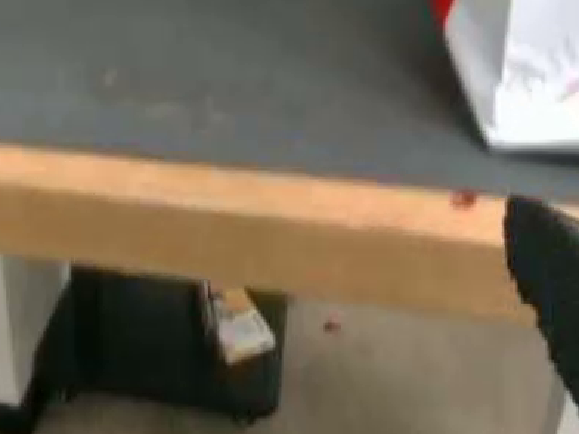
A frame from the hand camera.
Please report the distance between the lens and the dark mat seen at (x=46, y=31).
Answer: 13.3 in, roughly.
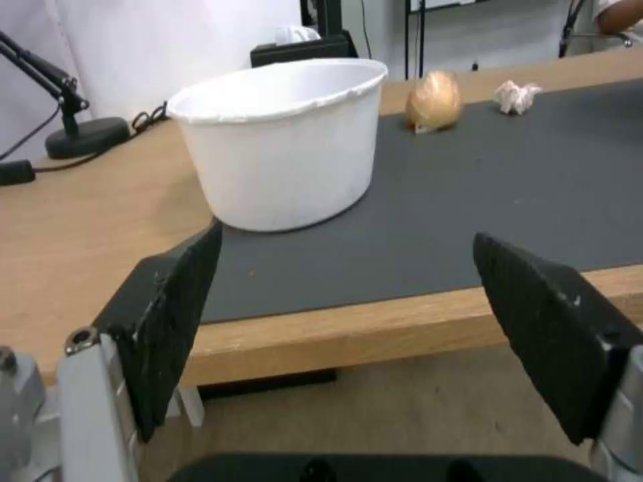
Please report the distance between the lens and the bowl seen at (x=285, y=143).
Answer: 10.1 in, roughly.
